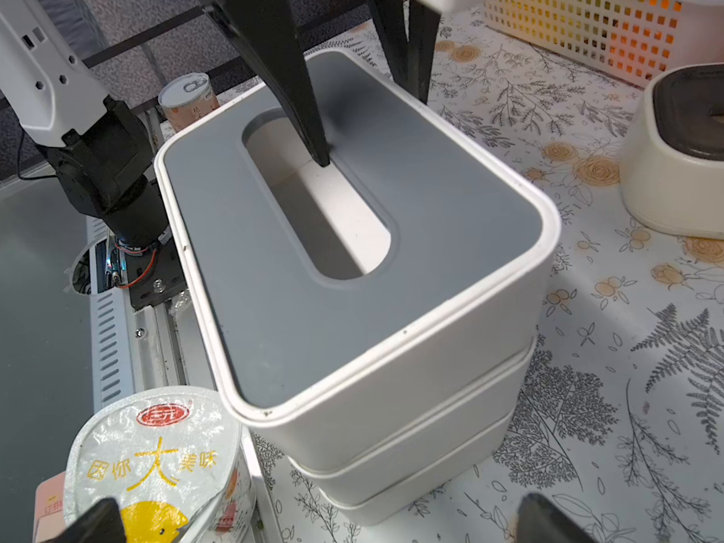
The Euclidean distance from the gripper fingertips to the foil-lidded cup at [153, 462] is 14.8 cm.
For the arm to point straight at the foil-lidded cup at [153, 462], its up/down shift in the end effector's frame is 8.2 cm down.
